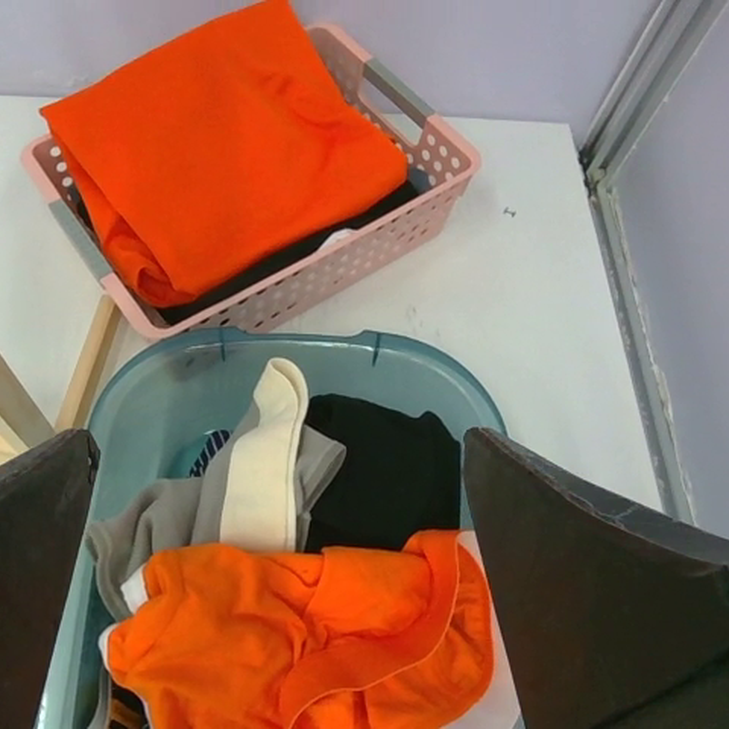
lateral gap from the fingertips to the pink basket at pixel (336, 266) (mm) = 41 to the right
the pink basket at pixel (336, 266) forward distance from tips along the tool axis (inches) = 11.1
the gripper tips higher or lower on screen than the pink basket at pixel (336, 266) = lower
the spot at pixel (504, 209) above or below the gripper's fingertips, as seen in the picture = above
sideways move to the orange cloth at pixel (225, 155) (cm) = 4.0 to the left
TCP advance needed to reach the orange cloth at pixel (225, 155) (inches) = 13.4
